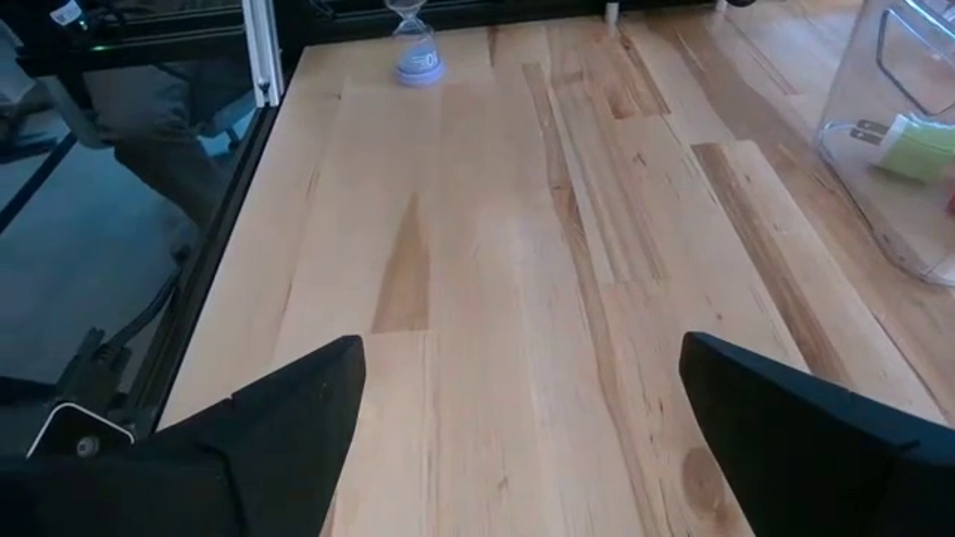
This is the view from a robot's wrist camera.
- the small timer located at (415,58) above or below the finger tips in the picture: above
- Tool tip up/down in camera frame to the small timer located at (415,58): up
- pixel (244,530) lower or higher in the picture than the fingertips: lower
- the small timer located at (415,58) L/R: left
